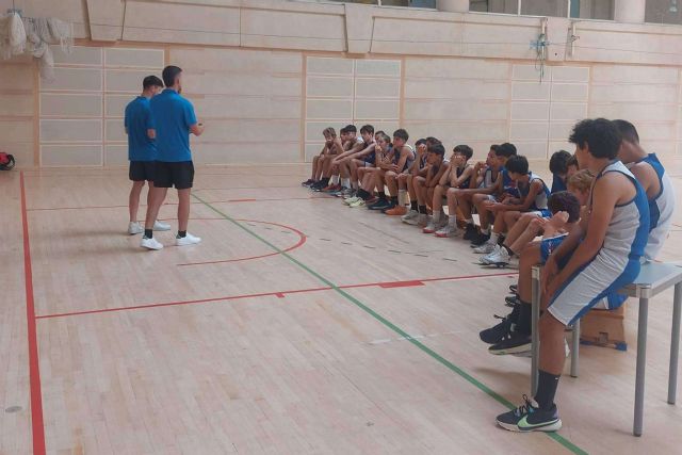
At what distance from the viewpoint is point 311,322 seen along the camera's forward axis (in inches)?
199

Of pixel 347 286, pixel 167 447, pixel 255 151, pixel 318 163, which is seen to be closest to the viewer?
pixel 167 447

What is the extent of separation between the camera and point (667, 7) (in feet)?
64.8

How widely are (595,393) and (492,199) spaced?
388 centimetres

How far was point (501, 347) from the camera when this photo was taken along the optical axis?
4223 millimetres

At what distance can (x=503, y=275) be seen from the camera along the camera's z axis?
6465 mm

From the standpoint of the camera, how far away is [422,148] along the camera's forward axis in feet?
29.6

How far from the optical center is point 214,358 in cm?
433

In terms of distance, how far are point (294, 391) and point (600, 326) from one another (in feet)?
6.39

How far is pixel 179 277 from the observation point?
244 inches

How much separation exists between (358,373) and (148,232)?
12.2 feet

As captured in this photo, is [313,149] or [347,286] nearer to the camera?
[347,286]

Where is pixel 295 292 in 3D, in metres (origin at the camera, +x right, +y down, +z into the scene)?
(-0.35, 0.50, 5.80)

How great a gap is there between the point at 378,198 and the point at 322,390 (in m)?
6.28

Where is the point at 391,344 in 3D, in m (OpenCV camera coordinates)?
(0.31, 0.71, 4.62)

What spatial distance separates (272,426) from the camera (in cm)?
343

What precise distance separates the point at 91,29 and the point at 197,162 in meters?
3.21

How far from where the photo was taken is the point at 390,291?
588 centimetres

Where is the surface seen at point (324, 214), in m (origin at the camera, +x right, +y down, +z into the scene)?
(-0.21, -0.16, 9.55)

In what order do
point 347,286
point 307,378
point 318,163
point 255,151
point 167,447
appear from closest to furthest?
point 167,447 < point 307,378 < point 347,286 < point 318,163 < point 255,151

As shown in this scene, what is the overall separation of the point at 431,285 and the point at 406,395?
2.34 meters

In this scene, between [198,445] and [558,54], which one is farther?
[558,54]

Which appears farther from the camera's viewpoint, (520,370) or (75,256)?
(75,256)
